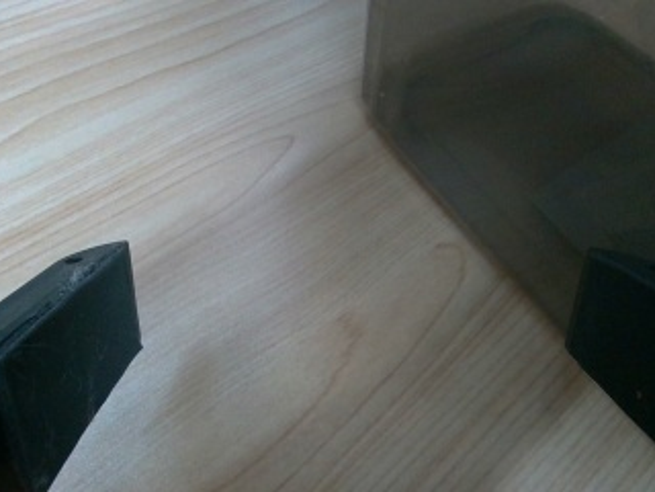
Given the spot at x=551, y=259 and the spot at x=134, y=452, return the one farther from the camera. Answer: The spot at x=551, y=259 is deeper.
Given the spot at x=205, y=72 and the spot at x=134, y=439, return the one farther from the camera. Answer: The spot at x=205, y=72 is deeper.
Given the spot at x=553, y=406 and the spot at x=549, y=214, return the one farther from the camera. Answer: The spot at x=549, y=214 is deeper.
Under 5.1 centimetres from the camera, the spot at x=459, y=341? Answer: no
